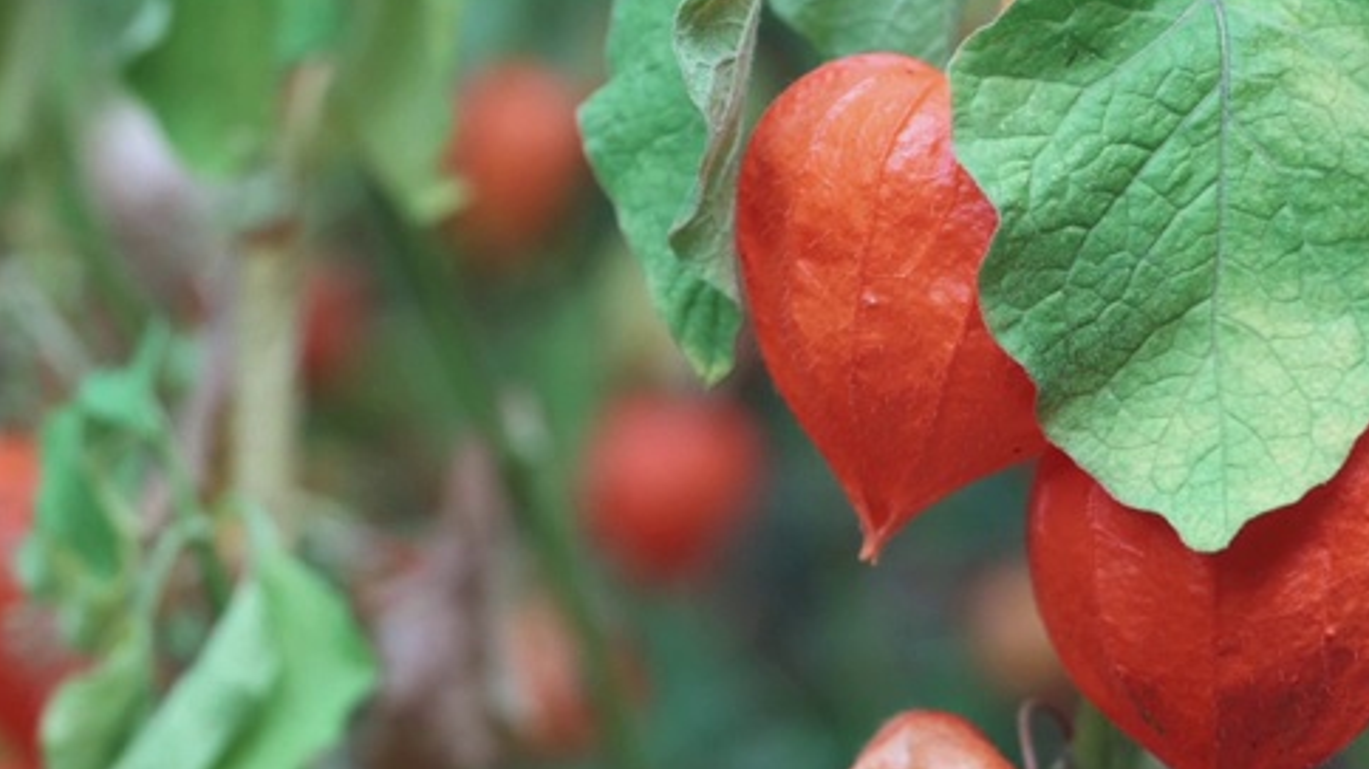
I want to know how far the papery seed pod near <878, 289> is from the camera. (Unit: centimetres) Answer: 37.6 centimetres
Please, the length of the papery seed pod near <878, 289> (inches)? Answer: 1.8 inches
